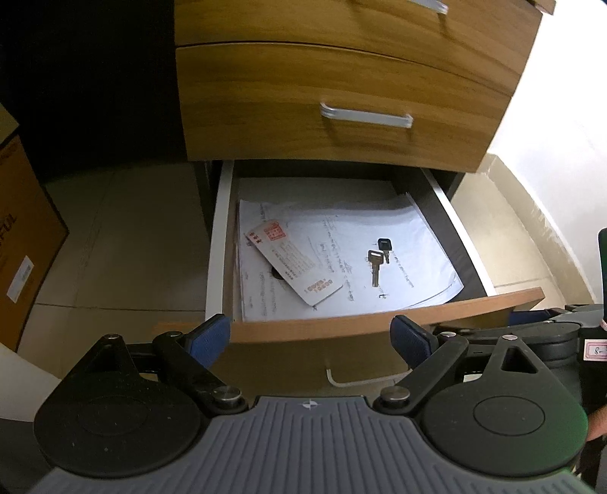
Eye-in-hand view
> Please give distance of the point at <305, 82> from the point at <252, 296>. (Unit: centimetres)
25.2 centimetres
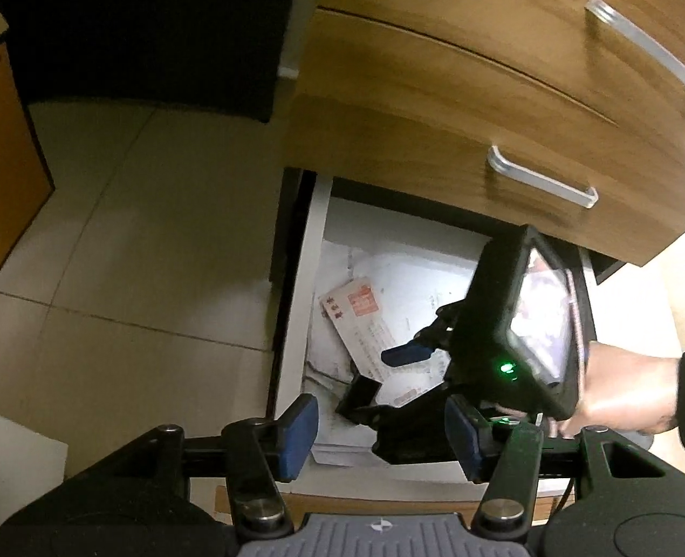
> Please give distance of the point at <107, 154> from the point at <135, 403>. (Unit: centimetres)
44.1 centimetres
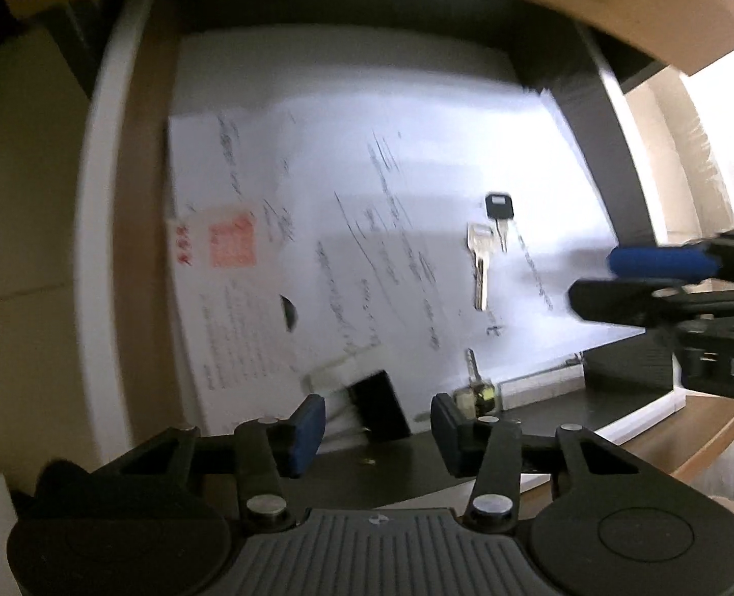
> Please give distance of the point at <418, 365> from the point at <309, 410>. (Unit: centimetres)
12.3 centimetres
